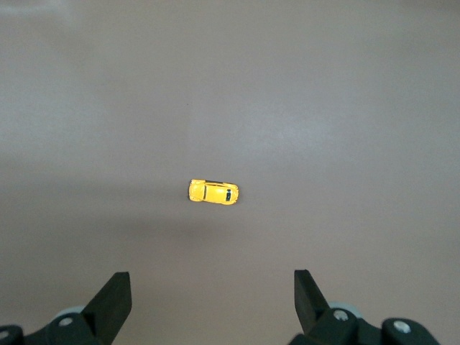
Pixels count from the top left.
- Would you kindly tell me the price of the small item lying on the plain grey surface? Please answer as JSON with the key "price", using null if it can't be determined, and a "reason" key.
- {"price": null, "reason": "The price can't be told from the photo."}
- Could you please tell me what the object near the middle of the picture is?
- It is a small toy car.
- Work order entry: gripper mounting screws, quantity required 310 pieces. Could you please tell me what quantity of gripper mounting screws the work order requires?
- The work order requires 310 pieces.
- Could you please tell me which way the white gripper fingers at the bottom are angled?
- The gripper fingers are black, not white; they angle inward.
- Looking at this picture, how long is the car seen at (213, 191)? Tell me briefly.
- The object referred to as the car seen at (213, 191) is roughly 4 inches long.
